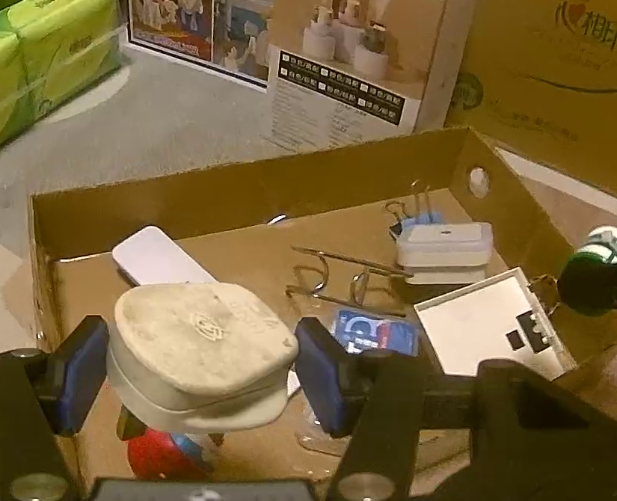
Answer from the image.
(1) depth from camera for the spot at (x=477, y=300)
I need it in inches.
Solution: Around 13 inches.
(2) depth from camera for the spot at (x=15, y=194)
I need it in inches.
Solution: Around 15 inches.
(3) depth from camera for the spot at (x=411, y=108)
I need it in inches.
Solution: Around 16 inches.
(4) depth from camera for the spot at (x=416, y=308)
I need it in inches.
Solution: Around 13 inches.
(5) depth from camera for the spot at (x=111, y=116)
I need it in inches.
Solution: Around 19 inches.
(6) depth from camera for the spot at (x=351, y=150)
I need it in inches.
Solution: Around 15 inches.
